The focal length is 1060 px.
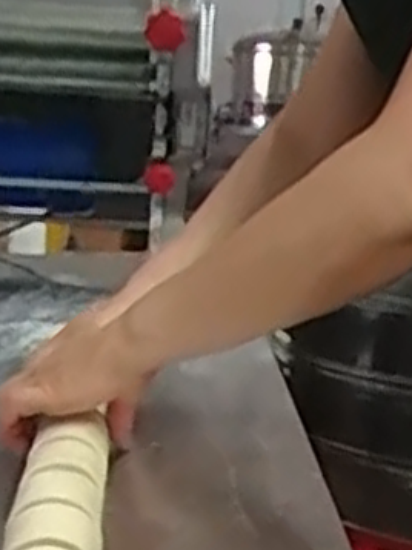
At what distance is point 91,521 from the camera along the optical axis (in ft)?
1.940

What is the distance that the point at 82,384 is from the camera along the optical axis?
707mm

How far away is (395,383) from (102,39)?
1.879 ft

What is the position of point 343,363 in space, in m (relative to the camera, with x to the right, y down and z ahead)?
(0.181, 0.116, 1.385)

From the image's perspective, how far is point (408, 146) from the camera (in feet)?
2.065

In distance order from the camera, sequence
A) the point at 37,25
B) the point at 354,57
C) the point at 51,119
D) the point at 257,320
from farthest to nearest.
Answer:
the point at 51,119 → the point at 37,25 → the point at 354,57 → the point at 257,320

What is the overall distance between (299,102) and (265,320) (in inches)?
14.25

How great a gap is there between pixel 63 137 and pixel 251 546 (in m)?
0.878

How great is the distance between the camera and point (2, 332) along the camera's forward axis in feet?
3.546

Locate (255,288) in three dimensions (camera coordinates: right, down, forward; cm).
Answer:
(3.1, 0.8, 65.4)

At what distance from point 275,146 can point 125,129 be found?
0.539 m

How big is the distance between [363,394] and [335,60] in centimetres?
54.4

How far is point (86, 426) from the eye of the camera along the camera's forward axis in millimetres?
718

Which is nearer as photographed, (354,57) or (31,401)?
(31,401)

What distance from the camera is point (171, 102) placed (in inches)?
49.34

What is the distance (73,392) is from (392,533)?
83.6cm

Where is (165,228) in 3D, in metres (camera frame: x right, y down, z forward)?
(-0.049, -0.055, 1.274)

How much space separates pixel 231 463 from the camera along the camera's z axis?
76.2cm

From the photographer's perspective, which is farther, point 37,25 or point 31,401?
point 37,25

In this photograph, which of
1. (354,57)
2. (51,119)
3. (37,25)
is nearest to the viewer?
(354,57)

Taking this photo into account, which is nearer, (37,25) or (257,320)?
(257,320)

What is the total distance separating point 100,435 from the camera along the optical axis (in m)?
0.725

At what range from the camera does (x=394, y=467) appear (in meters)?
1.401
